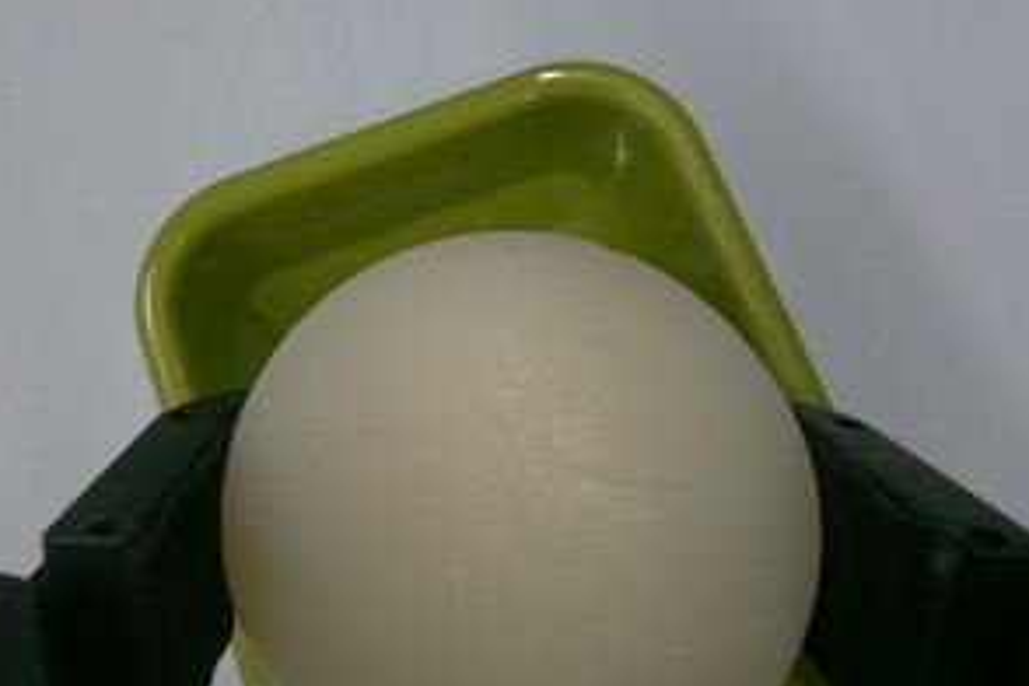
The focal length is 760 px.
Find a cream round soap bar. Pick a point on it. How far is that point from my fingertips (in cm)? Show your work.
Where the fingertips would meet: at (485, 428), depth ≈ 11.2 cm
Cream round soap bar: at (523, 505), depth ≈ 7.0 cm
Forward = object depth - fingertip depth = 7.0 - 11.2 = -4.2 cm
Right of the fingertips ≈ 0.0 cm
Down from the fingertips ≈ 0.5 cm
Total distance = √(forward² + right² + down²) = √((-4.2)² + 0.0² + 0.5²) = 4.2 cm
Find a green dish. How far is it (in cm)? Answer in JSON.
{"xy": [565, 148], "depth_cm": 12.8}
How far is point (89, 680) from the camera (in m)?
0.07
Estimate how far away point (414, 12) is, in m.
0.17
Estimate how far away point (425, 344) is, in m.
0.07
